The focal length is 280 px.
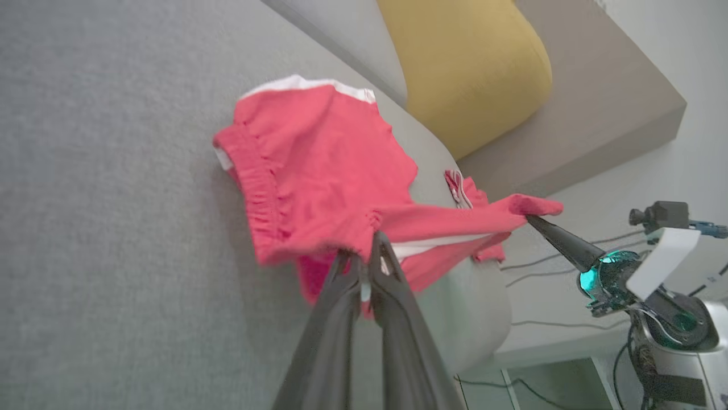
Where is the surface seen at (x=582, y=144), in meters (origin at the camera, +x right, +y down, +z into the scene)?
(0.650, -0.216, 0.804)

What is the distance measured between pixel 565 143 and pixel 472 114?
11.70 inches

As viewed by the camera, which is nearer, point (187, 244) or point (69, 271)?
point (69, 271)

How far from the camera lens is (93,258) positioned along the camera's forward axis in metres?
0.129

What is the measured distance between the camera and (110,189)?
0.468ft

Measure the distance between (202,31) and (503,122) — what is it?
2.985 feet

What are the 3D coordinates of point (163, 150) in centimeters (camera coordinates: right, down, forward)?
(-12.4, -4.1, 16.9)

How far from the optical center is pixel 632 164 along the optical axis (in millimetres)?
882

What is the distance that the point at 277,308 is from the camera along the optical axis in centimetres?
18.9

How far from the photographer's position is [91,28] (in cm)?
16.3

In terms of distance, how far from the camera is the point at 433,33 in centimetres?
79.4

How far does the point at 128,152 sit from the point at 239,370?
0.142 m

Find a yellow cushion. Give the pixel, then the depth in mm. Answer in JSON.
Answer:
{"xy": [466, 68], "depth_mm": 731}

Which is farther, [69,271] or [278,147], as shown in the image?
[278,147]

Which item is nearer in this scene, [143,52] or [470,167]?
[143,52]

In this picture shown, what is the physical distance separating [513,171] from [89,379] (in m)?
1.044

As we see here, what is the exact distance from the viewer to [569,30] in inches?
32.78

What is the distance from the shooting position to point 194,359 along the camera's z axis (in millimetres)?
147
